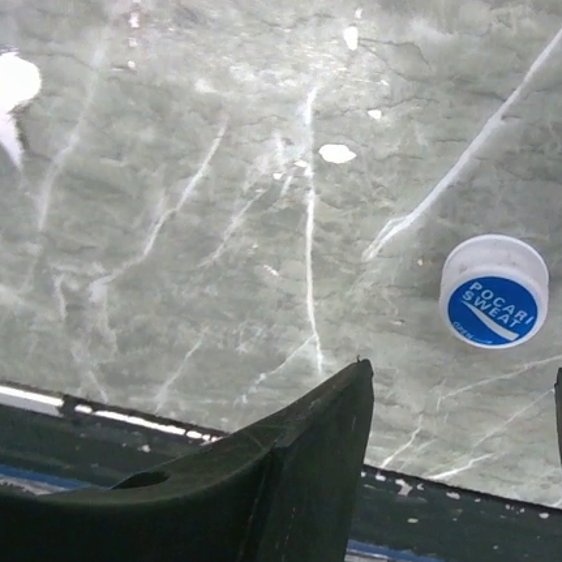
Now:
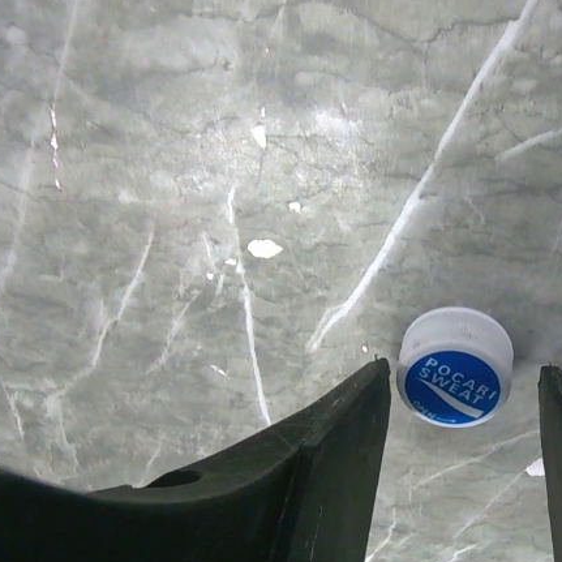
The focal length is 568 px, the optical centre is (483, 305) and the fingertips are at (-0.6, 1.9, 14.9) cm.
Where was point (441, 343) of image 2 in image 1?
[486, 269]
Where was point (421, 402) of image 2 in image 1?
[461, 323]
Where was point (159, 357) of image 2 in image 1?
[213, 252]
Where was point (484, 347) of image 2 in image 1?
[527, 276]
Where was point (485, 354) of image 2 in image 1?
[528, 282]
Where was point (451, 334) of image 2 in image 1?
[497, 261]
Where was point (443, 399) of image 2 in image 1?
[483, 321]
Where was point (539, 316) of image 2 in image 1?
out of view
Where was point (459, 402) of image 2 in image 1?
[497, 325]
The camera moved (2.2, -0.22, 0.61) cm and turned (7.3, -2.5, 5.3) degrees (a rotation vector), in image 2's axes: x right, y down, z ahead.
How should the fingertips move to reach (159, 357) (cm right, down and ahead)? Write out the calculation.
Match in image 1: (213, 252)
Lens distortion: small
With the camera's turn undone = (213, 252) rotated by (-7.3, 2.5, -5.3) degrees = (243, 348)
Disparity in x = 243 - 159 = 84 px
Pixels from centre = 243 - 483 = -240 px
Depth = (focal length * move right - pixels from centre * move ahead) / disparity = (568 * 2.2 - (-240) * 0.61) / 84 = (1249.6 - (-146.4)) / 84 = 1396 / 84 = 16.6 cm
Right of the camera = (x - centre x) * depth / focal length = (159 - 483) * 16.6 / 568 = -9.5 cm
Down from the camera = (y - centre y) * depth / focal length = (357 - 305) * 16.6 / 568 = 1.5 cm
From the fingertips = (right, down, depth) - fingertips = (-9.5, 1.5, 16.6) - (-0.6, 1.9, 14.9) = (-8.9, -0.4, 1.7) cm
Between the fingers? no
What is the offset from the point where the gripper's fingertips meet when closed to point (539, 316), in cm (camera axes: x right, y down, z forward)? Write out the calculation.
Match in image 1: out of view, so can't triangulate
Depth by eye ≈ 15.0 cm
Right of the camera = (x - centre x) * depth / focal length = (539 - 483) * 15.0 / 568 = 1.5 cm
Down from the camera = (y - centre y) * depth / focal length = (316 - 305) * 15.0 / 568 = 0.3 cm
From the fingertips = (right, down, depth) - fingertips = (1.5, 0.3, 15.0) - (-0.6, 1.9, 14.9) = (2.1, -1.6, 0.1) cm
Between the fingers? maybe
